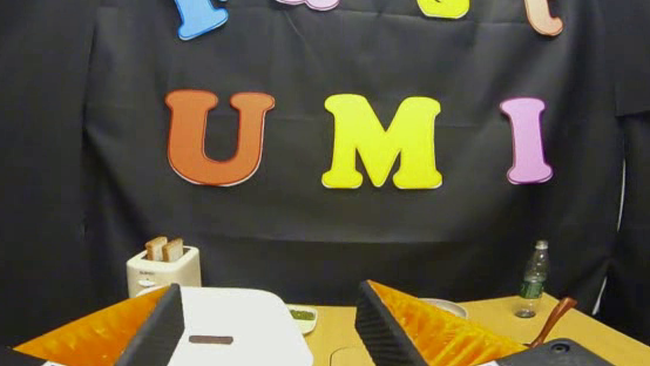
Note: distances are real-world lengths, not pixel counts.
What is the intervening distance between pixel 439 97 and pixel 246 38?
0.617 m

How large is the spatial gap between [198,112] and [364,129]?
1.589 ft

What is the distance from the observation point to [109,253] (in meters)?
1.008

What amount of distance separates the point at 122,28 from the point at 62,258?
823 millimetres

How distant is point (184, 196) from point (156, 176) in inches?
4.15

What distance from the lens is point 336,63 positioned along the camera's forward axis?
1.045 m

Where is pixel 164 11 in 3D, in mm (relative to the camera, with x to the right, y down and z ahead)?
(-507, -609, 989)

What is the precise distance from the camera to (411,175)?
1.060 m

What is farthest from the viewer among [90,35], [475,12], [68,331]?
[475,12]

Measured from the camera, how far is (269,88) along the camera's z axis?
3.403 feet

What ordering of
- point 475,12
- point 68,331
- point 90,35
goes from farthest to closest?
point 475,12 → point 90,35 → point 68,331

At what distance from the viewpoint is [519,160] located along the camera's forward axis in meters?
1.034

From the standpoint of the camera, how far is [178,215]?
1016 mm

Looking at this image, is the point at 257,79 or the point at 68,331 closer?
the point at 68,331

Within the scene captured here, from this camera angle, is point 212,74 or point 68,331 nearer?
point 68,331

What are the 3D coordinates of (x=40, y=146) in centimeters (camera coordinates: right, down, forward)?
(-75.0, -7.9, 78.0)

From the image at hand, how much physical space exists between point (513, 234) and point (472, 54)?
25.49 inches

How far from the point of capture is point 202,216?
1.019 meters

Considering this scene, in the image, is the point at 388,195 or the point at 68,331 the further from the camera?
the point at 388,195

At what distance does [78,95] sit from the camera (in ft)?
2.920

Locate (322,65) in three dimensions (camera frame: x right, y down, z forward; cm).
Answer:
(-0.5, -38.9, 104.3)

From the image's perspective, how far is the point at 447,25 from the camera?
104.2cm

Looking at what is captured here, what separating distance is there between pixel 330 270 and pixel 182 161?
0.548m
